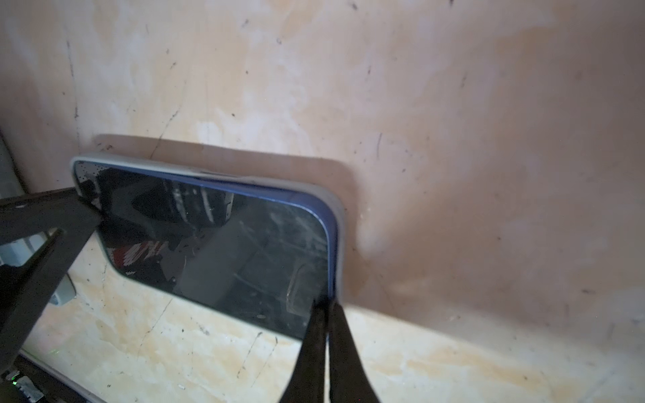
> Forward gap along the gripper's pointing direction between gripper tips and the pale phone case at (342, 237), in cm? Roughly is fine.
approx. 1 cm
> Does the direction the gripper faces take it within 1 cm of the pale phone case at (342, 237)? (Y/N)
N
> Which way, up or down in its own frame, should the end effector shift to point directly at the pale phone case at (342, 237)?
up
